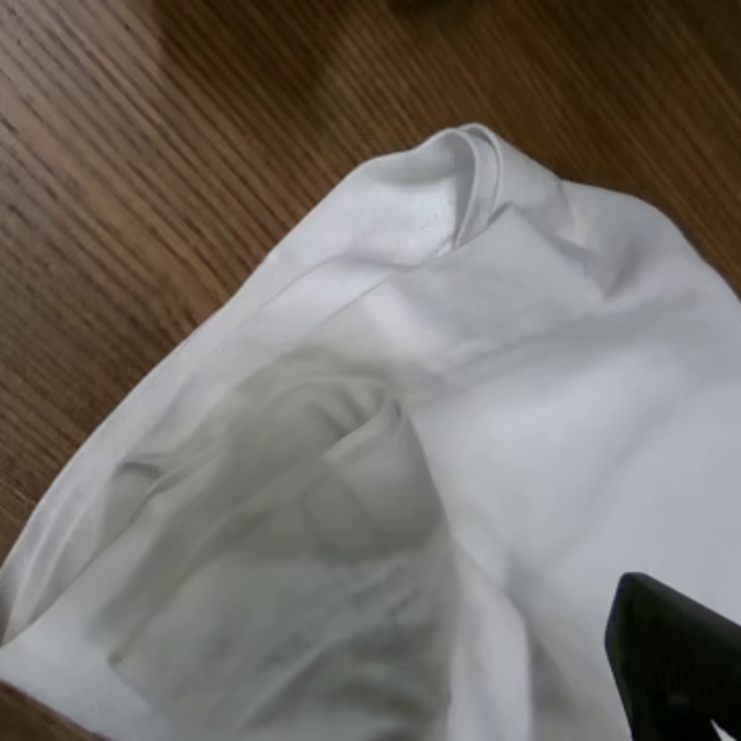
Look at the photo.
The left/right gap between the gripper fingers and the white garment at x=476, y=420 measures 0.042 metres right.
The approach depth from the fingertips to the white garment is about 0.058 metres.
